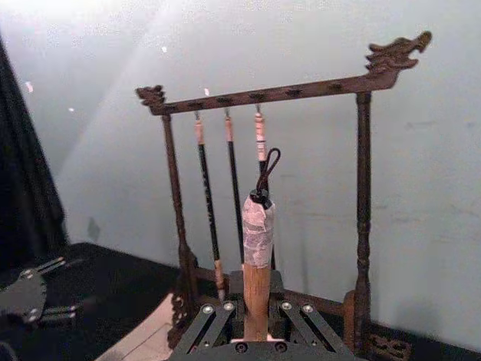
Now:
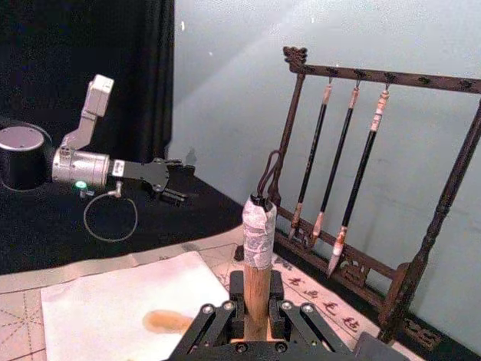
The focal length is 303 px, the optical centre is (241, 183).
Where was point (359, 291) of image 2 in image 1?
hidden
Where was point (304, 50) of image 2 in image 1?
[159, 87]
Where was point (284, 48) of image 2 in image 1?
[138, 91]
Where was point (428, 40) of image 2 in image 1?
[284, 43]
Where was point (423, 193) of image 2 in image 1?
[338, 199]
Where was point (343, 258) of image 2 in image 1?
hidden
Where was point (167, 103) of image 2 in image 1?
[44, 176]
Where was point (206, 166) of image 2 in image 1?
[113, 233]
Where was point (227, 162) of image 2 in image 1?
[133, 222]
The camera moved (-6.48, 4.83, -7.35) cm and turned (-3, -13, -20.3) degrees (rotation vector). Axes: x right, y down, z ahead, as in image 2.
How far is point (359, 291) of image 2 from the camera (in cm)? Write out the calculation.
In image 1: hidden, so can't triangulate
Estimated depth ≈ 41.9 cm
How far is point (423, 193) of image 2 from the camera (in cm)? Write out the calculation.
In image 1: (338, 199)
Lens distortion: small
Corrected for the turn = (338, 199) rotated by (3, 13, 20.3) degrees = (409, 233)
Shift in y = 233 − 193 = 40 px
Pixels from centre = 233 − 183 = 50 px
Depth = (focal length × move down − pixels from centre × move ahead) ÷ shift = (303 × 4.83 − 50 × (-7.35)) ÷ 40 = (1463.49 − (-367.5)) ÷ 40 = 1830.99 ÷ 40 = 45.8 cm
